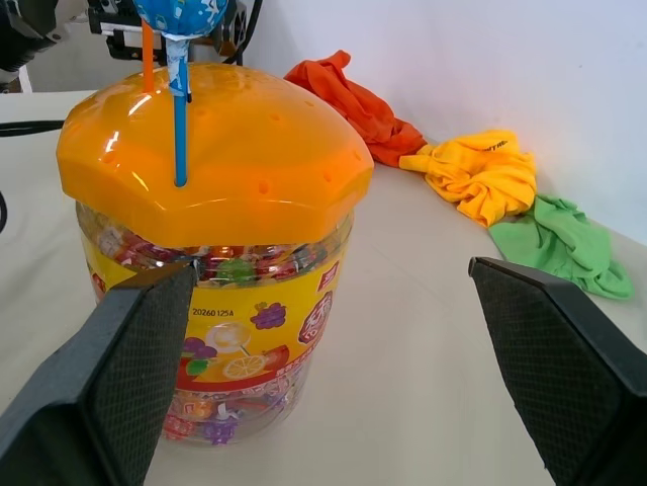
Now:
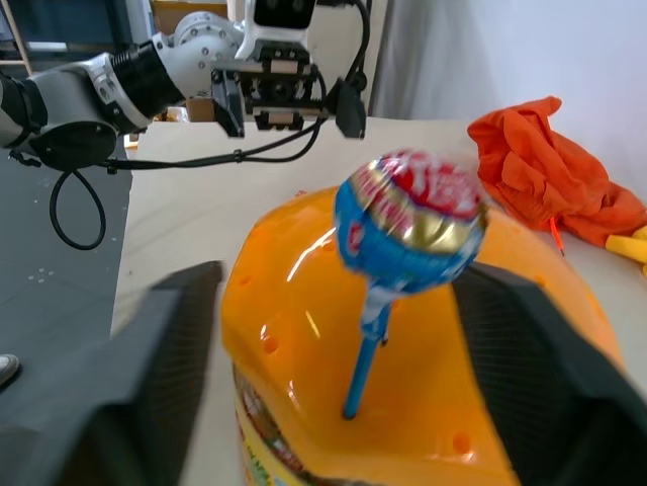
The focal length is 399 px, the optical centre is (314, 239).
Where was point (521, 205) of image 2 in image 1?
hidden
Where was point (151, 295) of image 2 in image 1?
on the gripper
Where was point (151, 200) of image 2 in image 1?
out of view
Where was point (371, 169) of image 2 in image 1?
out of view
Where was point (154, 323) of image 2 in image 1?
on the gripper
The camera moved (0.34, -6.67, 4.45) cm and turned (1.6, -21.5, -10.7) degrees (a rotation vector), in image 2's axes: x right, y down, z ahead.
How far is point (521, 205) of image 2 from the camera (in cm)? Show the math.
Same point in image 1: hidden, so can't triangulate
Estimated depth ≈ 56.4 cm
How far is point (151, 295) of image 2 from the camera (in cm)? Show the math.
Same point in image 1: it moves with the camera, so can't triangulate
Estimated depth ≈ 7.7 cm
